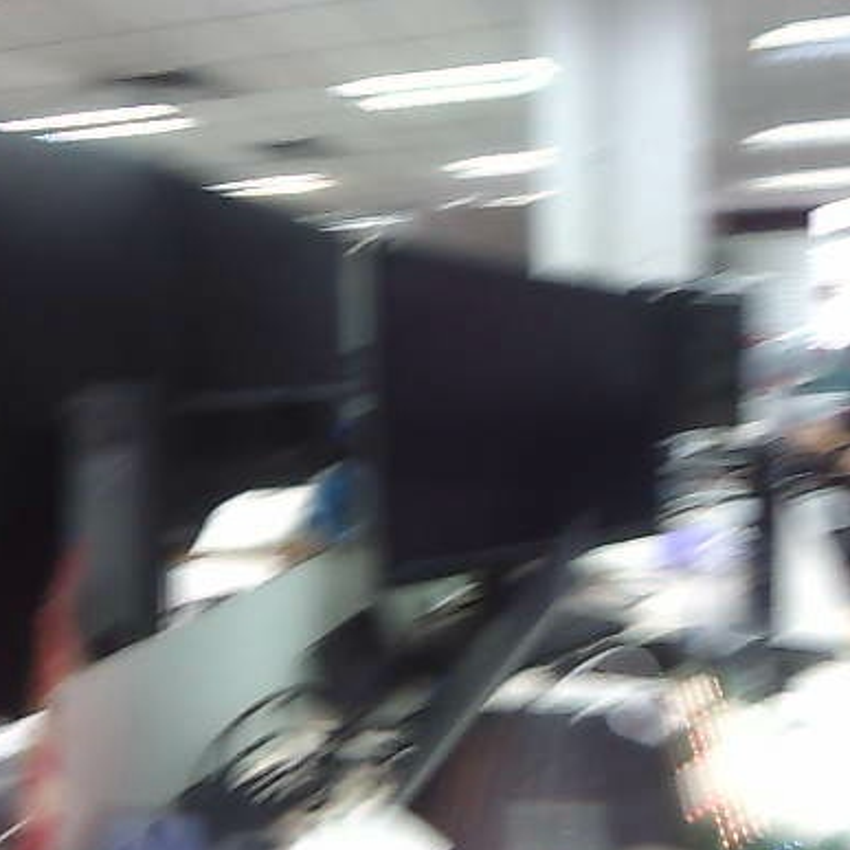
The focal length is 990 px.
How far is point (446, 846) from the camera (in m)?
0.712
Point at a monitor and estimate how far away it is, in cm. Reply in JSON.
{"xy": [515, 425], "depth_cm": 118.8}
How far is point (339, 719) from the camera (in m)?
0.952
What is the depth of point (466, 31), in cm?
406.2
